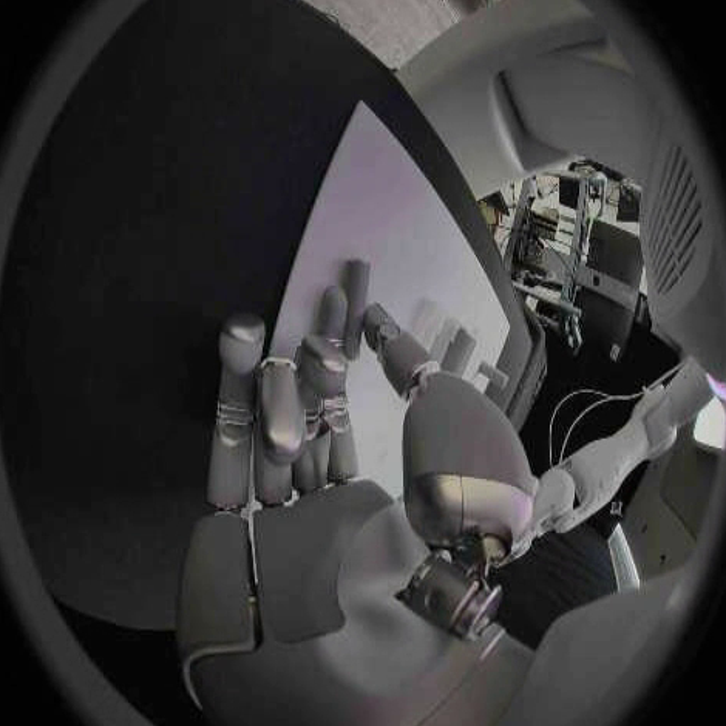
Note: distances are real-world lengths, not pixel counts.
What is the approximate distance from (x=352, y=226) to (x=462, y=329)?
129 millimetres

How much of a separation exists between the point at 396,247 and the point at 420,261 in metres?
0.028

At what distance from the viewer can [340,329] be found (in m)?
0.124

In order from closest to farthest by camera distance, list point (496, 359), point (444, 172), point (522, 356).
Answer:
point (444, 172)
point (496, 359)
point (522, 356)

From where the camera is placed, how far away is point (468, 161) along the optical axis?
0.219 m

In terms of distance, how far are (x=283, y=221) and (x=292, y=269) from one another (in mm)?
22

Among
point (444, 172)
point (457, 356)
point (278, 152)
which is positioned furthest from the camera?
point (457, 356)

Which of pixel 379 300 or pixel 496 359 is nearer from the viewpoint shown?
pixel 379 300

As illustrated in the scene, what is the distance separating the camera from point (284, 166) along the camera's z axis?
85 millimetres

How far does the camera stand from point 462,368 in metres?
0.190

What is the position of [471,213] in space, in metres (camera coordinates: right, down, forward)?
(0.109, -0.119, 0.172)

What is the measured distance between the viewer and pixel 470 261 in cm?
19.3

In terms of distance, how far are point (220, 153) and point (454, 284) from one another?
0.664 ft

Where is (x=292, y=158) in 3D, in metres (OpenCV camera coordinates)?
(-0.036, -0.086, 0.085)

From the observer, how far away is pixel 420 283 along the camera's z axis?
163 mm

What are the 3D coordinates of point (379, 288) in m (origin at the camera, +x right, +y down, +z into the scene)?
(0.012, -0.042, 0.142)

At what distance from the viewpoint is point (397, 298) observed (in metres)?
0.156

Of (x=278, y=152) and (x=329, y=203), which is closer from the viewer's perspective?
(x=278, y=152)

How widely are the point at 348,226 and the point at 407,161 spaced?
0.200 feet

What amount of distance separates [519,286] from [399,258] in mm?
1182

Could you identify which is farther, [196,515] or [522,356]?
[522,356]

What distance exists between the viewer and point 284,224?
97mm

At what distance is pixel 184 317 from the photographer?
0.275ft
